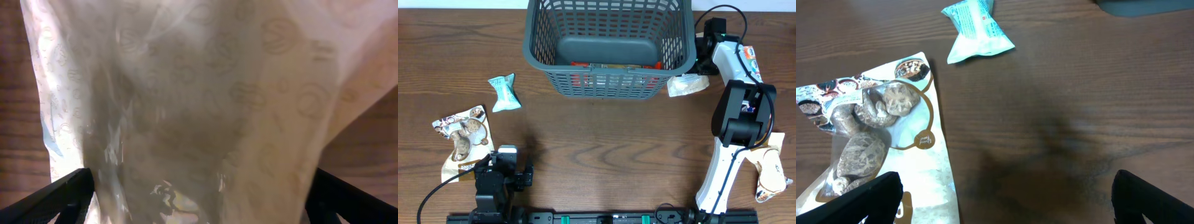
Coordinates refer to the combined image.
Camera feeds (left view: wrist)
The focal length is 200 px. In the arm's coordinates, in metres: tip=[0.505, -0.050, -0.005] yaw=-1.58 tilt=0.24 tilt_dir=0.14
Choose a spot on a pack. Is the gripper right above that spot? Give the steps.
Pack: at (205, 105)
Spot straight below the gripper: (196, 185)
Error right in the image ~ 0.004 m
Error up in the image ~ 0.038 m
Image right, in the arm's axes = (cos(yaw), sin(yaw)) = (cos(-1.58), sin(-1.58)) = (-0.009, -1.000)
Image up, in the arm's axes = (-sin(yaw), cos(yaw)) = (1.000, -0.009)
Move = error right * image right + error up * image up = 0.004 * (-0.009, -1.000) + 0.038 * (1.000, -0.009) = (0.038, -0.004) m
Target = tip + move = (0.505, -0.050) + (0.038, -0.004) = (0.543, -0.054) m
Distance to move = sqrt(0.038**2 + (-0.004)**2) = 0.038 m
Lined up (within 0.02 m)? 0.038 >= 0.02, so no
